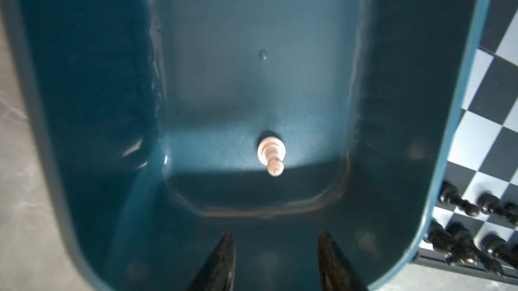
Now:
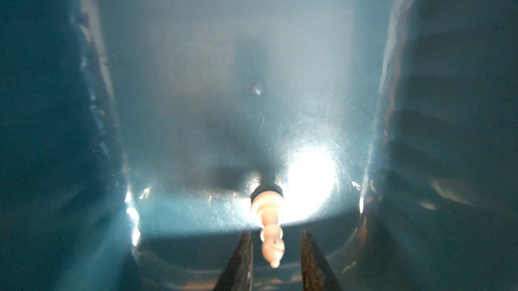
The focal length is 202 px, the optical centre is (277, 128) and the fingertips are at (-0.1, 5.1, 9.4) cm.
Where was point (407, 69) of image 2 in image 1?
[373, 41]
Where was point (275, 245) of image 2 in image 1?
[277, 162]
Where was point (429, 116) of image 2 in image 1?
[386, 72]
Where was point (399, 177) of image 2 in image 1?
[369, 123]
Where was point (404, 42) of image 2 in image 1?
[369, 26]
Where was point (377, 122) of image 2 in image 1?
[353, 84]
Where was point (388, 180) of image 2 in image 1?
[362, 128]
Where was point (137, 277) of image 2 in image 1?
[167, 198]
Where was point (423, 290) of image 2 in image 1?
[386, 199]
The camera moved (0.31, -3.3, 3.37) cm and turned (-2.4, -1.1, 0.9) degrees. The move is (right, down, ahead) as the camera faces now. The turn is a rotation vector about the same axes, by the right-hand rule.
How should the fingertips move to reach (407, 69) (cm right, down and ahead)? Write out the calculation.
Match in image 1: (373, 41)
Lens distortion: small, but non-square pixels can throw off triangulation
Depth by eye: about 9.4 cm
Right of the camera: about 6.1 cm
Down from the camera: about -2.6 cm
Offset = (right, down, depth) - fingertips = (6.1, -2.6, 9.4) - (-0.1, 5.1, 9.4) = (6.2, -7.7, 0.0) cm
Would closing now pinch that exact spot? no
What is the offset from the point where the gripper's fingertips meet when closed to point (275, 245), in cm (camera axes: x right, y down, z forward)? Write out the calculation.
Match in image 1: (277, 162)
Lens distortion: small
With the camera's turn undone = (277, 162) rotated by (2.4, 1.1, -0.9) degrees = (281, 153)
Disparity in y = 153 - 245 = -92 px
Pixels from centre = 153 - 128 = 25 px
Depth = (focal length * move down - pixels from centre * move ahead) / disparity = (202 * (-3.3) - 25 * 3.37) / (-92) = (-666.6 - 84.25) / (-92) = -750.85 / (-92) = 8.2 cm
Right of the camera: about -0.1 cm
Down from the camera: about 4.4 cm
Offset = (right, down, depth) - fingertips = (-0.1, 4.4, 8.2) - (-0.1, 5.1, 9.4) = (0.0, -0.7, -1.2) cm
Would closing now pinch that exact spot? maybe
